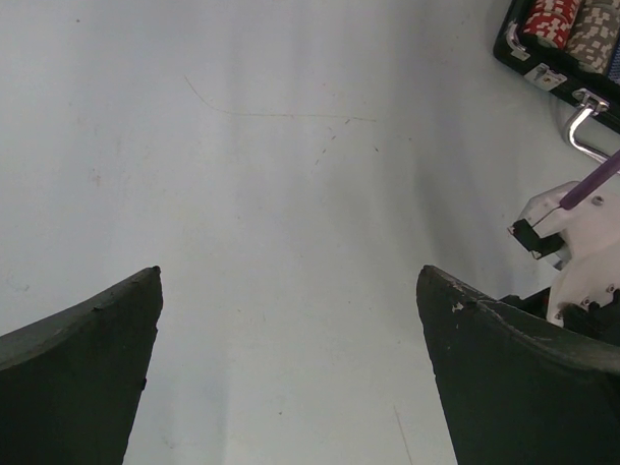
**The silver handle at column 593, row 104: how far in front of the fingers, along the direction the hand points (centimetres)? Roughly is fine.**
Counting only the direction the gripper points, the silver handle at column 593, row 104 is ahead of the jaw tips by 25 centimetres.

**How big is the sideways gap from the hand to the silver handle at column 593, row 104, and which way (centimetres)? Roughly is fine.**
The left-right offset of the silver handle at column 593, row 104 with respect to the end effector is 27 centimetres to the right.

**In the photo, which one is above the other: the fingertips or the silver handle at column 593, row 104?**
The silver handle at column 593, row 104 appears above the fingertips in the photo.

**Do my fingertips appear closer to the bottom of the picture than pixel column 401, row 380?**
No.

